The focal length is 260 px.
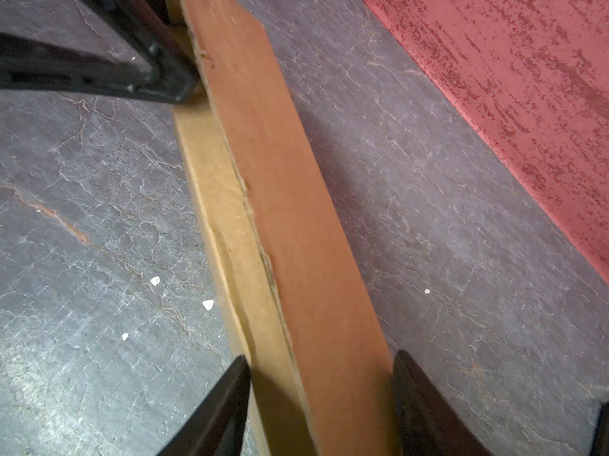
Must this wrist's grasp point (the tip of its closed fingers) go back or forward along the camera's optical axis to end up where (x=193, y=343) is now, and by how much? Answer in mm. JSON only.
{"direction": "forward", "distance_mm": 129}

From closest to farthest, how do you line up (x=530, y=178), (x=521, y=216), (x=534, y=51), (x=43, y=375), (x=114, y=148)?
1. (x=43, y=375)
2. (x=114, y=148)
3. (x=534, y=51)
4. (x=521, y=216)
5. (x=530, y=178)

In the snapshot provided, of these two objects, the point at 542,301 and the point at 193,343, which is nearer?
the point at 193,343

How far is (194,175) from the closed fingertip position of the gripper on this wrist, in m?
0.081

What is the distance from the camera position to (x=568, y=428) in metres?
0.296

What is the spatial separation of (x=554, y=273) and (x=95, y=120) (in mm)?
612

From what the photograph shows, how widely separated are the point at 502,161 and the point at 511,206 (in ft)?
0.330

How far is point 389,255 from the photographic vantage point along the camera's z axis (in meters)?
0.302

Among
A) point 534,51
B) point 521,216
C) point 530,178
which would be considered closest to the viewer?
point 534,51

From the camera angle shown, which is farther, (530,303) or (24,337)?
(530,303)

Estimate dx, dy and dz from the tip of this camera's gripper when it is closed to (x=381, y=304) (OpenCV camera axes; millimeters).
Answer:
(81, 30, 185)

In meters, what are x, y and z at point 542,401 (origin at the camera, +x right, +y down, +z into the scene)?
(0.286, 0.195, 0.297)

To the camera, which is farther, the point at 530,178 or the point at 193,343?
the point at 530,178

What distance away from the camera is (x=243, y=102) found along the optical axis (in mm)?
97

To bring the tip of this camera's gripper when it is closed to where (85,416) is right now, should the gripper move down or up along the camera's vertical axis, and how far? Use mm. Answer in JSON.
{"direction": "down", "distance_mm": 78}

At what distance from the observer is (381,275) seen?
0.291m

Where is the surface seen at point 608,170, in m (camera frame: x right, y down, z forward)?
(0.435, -0.078, 0.342)

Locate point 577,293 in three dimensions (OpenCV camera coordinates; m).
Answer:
(0.415, 0.093, 0.369)

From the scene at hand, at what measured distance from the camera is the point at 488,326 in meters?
0.310

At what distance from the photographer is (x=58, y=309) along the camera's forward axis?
209mm

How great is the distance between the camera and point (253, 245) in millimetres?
88

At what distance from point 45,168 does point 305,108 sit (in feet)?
0.878

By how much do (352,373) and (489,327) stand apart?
0.323 m

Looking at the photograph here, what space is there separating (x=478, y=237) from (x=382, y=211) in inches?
6.04

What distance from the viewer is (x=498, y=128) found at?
0.419 meters

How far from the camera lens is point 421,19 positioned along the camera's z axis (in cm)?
41.7

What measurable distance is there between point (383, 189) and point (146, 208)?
26.6 cm
